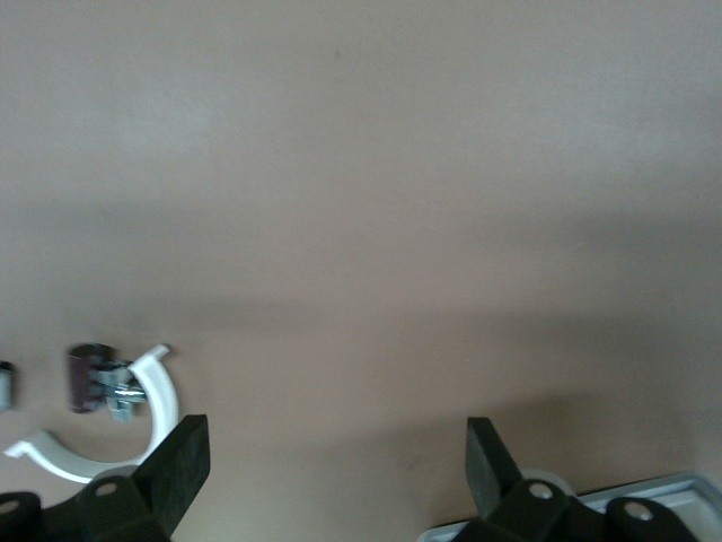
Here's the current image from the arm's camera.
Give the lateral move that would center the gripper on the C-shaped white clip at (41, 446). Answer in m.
left by 0.316m
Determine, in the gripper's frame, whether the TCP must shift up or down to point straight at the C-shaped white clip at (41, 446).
down
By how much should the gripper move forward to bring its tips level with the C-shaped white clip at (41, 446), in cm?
about 26.1cm
